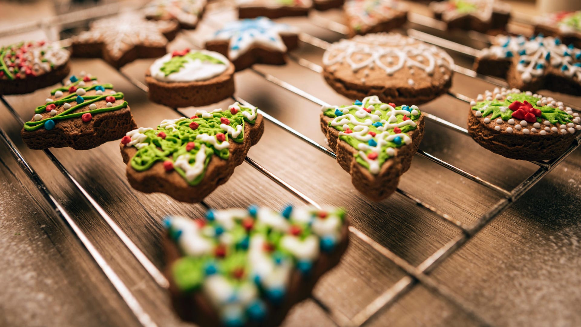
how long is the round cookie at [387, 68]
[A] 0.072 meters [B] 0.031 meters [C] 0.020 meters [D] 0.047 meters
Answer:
[A] 0.072 meters
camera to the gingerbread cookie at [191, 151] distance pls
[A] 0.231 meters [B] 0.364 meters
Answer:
[A] 0.231 meters
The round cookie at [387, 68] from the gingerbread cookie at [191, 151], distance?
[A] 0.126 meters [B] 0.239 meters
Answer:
[A] 0.126 meters
